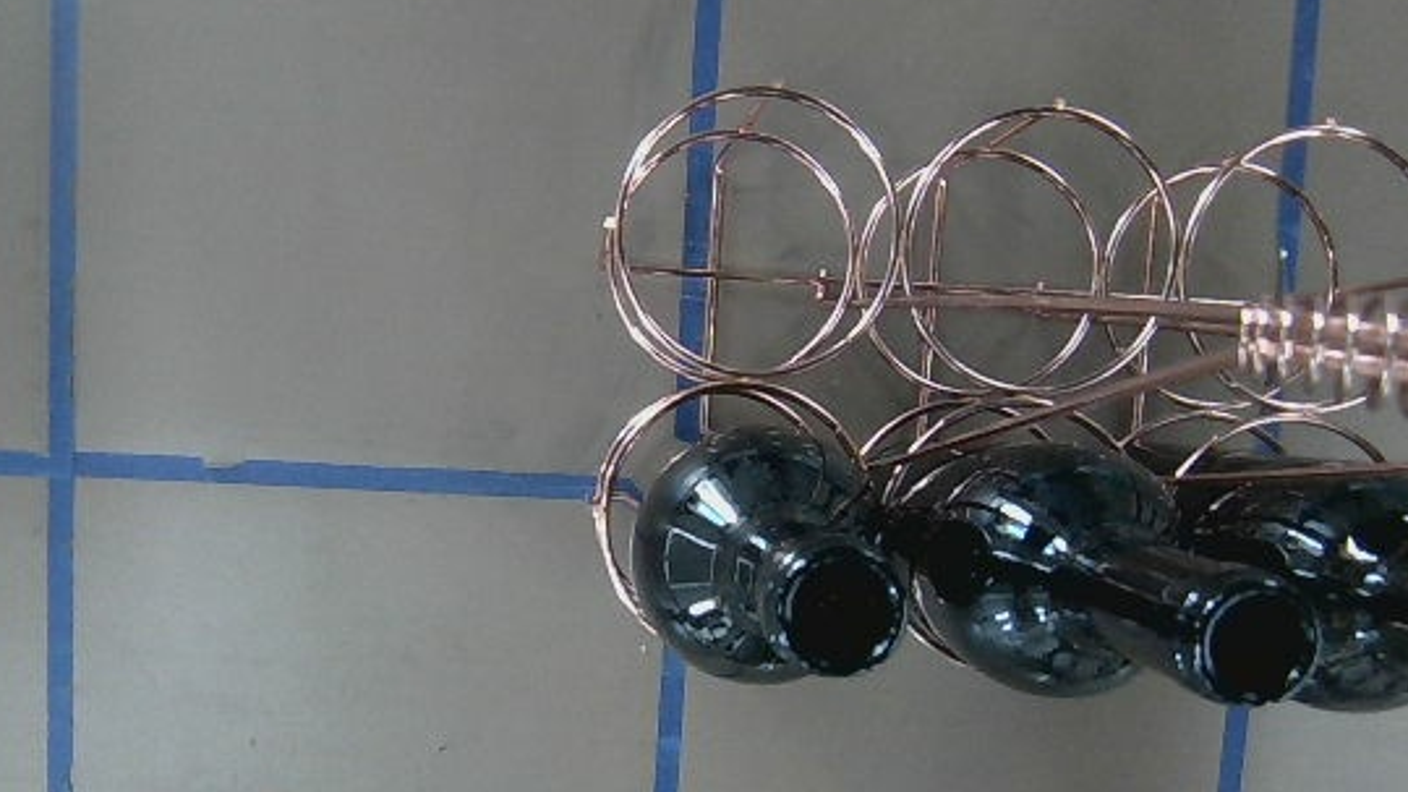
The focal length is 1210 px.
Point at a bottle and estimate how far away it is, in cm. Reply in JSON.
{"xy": [766, 576], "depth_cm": 24.5}
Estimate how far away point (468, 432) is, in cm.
47.7
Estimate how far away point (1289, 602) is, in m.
0.239
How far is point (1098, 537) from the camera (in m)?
0.310
